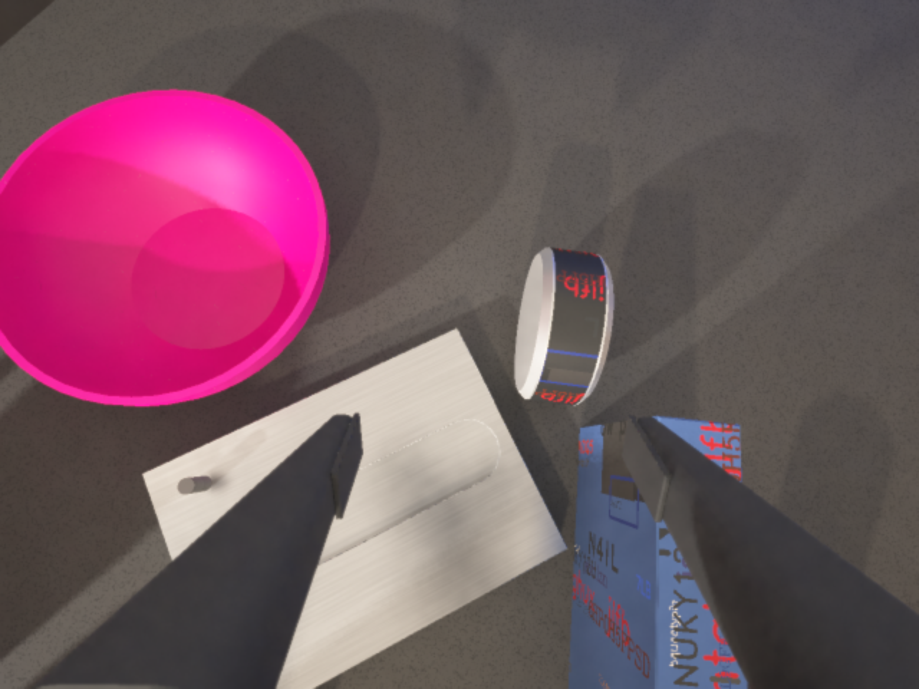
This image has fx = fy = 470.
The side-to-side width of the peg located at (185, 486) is 0.3 inches.
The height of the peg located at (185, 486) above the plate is 0.8 inches.
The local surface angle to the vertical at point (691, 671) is 90 deg.
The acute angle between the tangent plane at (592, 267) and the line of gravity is 58 deg.
